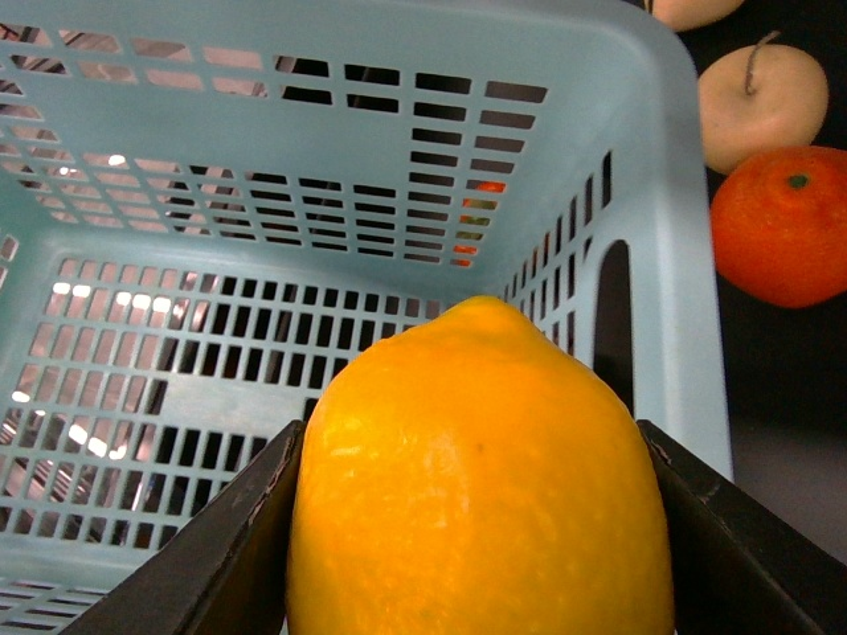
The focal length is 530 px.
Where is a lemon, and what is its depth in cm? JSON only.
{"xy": [483, 491], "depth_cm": 6.6}
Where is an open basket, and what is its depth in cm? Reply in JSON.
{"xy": [332, 265], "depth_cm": 34.9}
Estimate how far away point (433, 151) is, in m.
0.247
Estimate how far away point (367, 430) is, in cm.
7.3
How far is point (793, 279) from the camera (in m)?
0.296
